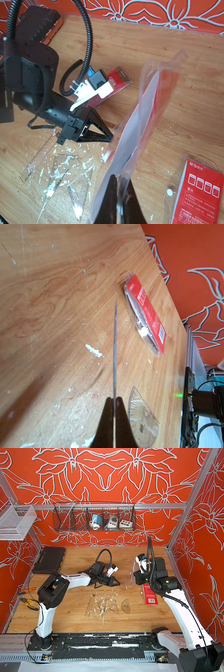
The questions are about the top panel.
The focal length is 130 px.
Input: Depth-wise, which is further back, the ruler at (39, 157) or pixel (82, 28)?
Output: pixel (82, 28)
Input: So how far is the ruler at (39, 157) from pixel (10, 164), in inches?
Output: 4.0
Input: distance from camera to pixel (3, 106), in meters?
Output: 0.201
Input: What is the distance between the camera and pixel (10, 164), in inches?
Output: 16.0
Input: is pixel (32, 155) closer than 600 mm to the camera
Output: yes
